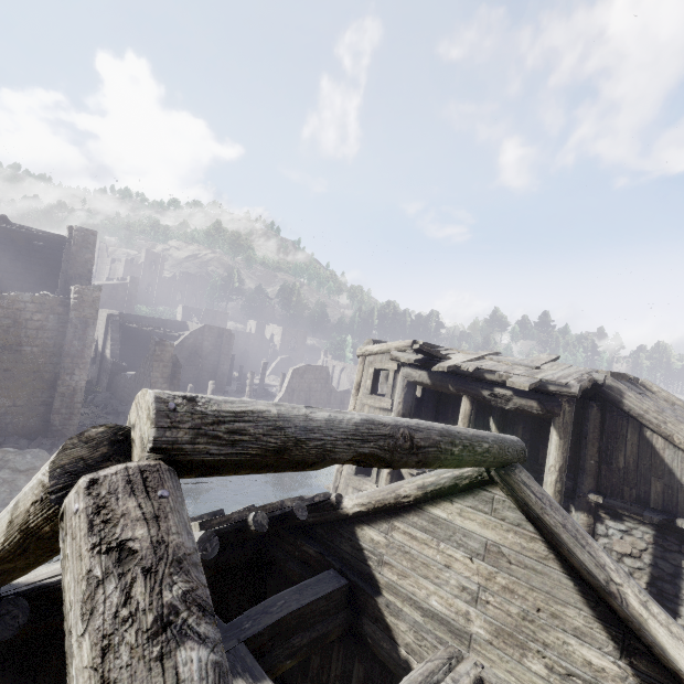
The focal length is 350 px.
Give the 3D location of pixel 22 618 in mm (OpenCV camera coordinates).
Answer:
(-2688, 2337, 3001)

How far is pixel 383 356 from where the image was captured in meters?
12.2

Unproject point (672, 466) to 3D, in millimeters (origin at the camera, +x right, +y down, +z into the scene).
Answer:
(7668, 2894, 8090)

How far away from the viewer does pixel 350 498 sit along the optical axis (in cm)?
619

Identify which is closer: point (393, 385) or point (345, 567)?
point (345, 567)

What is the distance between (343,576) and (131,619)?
5.69 metres

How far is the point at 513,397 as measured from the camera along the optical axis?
865cm

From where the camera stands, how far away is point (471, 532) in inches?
194

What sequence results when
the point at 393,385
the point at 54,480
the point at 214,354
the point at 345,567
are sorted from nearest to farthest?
the point at 54,480 → the point at 345,567 → the point at 393,385 → the point at 214,354

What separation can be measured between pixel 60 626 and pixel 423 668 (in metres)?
4.98

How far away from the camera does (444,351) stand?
11588 millimetres

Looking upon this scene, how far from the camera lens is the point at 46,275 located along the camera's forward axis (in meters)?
27.0

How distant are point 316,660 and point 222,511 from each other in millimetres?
3428

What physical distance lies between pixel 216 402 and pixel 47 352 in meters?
24.1

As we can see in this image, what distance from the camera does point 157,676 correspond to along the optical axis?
1.05 metres

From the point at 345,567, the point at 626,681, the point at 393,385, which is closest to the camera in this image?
the point at 626,681

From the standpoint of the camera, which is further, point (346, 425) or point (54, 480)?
point (346, 425)

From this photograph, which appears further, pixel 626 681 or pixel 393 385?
pixel 393 385

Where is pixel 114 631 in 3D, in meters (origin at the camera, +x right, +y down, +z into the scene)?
(-0.71, 0.91, 1.11)

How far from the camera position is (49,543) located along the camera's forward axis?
1.83 metres

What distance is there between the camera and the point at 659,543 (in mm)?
8020

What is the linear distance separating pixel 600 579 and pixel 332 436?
3.78m

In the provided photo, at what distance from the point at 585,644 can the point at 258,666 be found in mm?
3652
